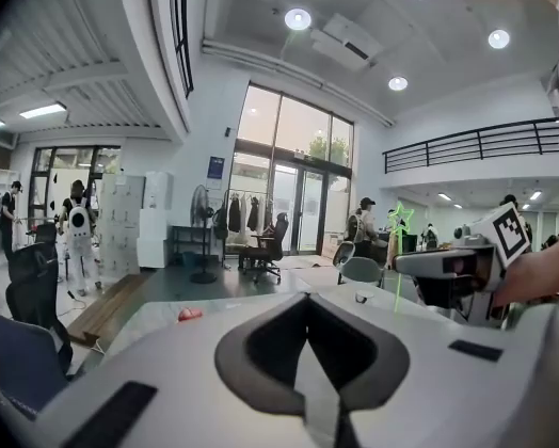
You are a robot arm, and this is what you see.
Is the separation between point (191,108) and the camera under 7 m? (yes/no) yes
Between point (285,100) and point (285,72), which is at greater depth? point (285,100)
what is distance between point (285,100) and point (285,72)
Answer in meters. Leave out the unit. 0.80
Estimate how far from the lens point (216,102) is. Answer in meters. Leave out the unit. 3.01
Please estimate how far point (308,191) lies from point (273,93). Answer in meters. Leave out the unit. 2.94
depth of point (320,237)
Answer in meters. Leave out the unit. 4.43
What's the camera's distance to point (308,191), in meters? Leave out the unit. 4.29
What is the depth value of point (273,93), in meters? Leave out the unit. 3.68
